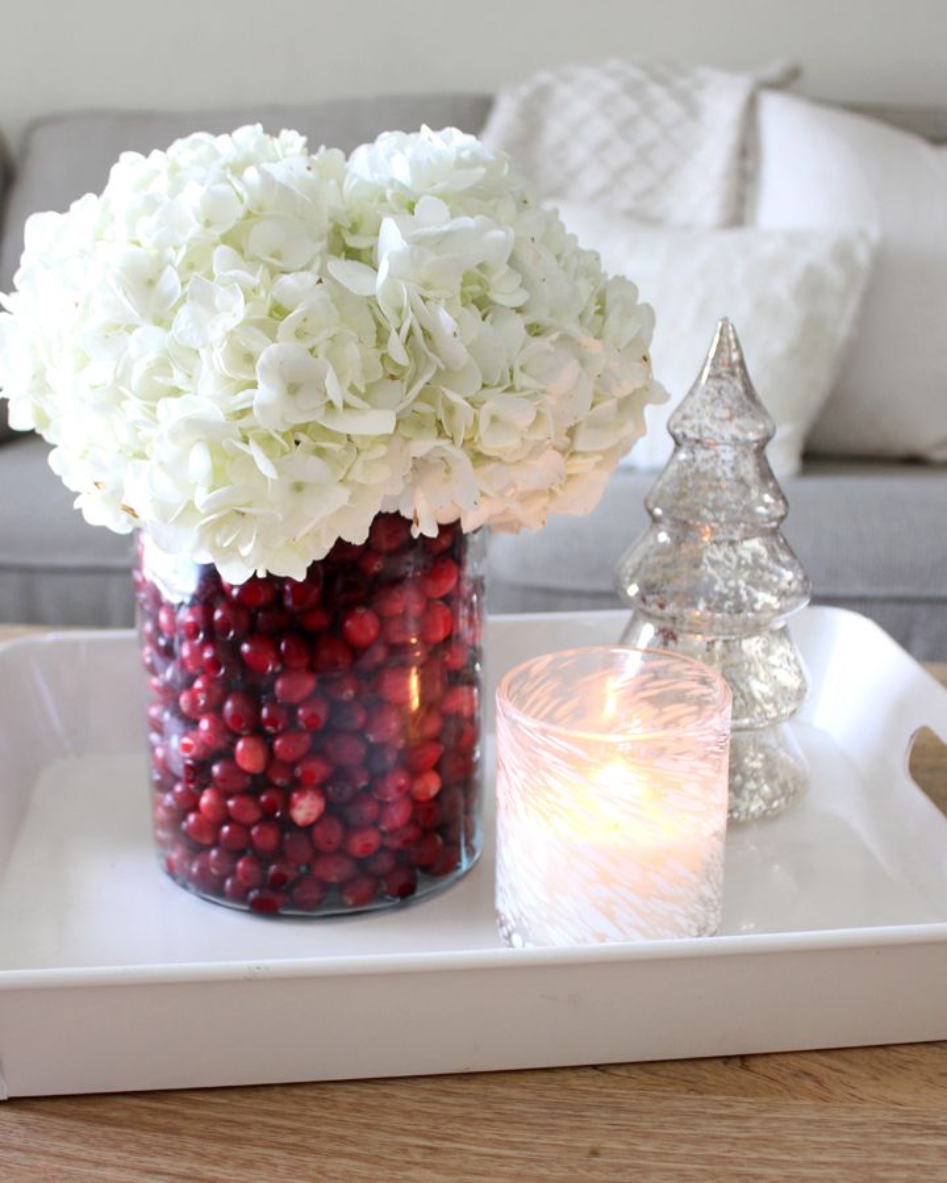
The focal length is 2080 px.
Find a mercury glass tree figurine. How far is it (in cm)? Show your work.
Position in the image: (726, 576)
Opposite edges: (722, 320), (758, 816)
Size in the image = √((758 − 722)² + (816 − 320)²) = 497 px
Actual size ≈ 24.0 cm
Depth = focal length × actual size ÷ size in the image = 2080 × 24.0 ÷ 497 = 100.4 cm
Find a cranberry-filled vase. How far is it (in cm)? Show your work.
Position in the image: (316, 723)
Opposite edges: (257, 908), (383, 514)
Size in the image = √((383 − 257)² + (908 − 514)²) = 414 px
Actual size ≈ 18.0 cm
Depth = focal length × actual size ÷ size in the image = 2080 × 18.0 ÷ 414 = 90.4 cm
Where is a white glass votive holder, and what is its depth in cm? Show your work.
Position in the image: (612, 797)
Opposite edges: (599, 941), (625, 649)
Size in the image = √((625 − 599)² + (941 − 649)²) = 293 px
Actual size ≈ 12.2 cm
Depth = focal length × actual size ÷ size in the image = 2080 × 12.2 ÷ 293 = 86.6 cm
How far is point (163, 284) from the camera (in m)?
0.822
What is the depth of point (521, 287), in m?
0.847
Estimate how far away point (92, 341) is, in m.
0.831
